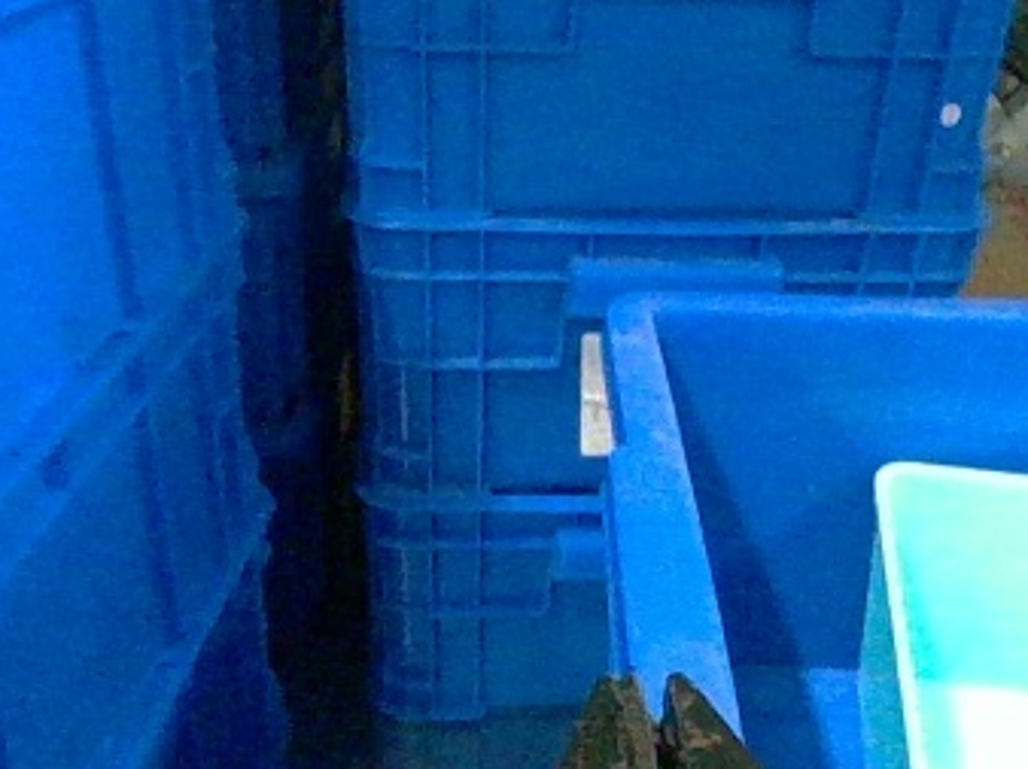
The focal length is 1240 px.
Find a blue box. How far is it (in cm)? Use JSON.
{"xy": [764, 41], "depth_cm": 54.9}
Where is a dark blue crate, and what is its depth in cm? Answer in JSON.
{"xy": [488, 588], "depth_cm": 69.5}
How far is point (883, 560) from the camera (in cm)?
43.1
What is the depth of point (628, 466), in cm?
36.0
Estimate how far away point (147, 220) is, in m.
0.48
